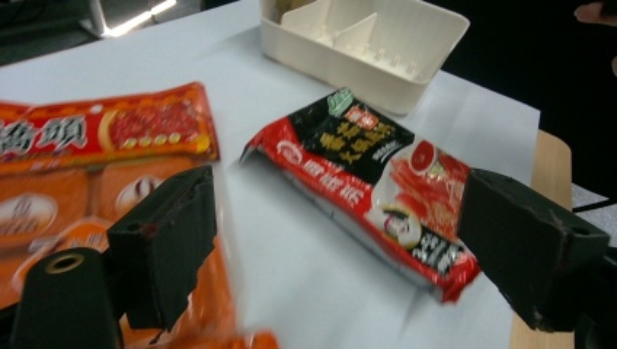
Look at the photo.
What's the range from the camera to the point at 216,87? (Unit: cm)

35.1

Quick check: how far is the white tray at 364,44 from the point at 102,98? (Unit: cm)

33.3

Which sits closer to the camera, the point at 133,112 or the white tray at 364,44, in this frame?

point at 133,112

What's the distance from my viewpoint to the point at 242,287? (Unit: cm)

20.4

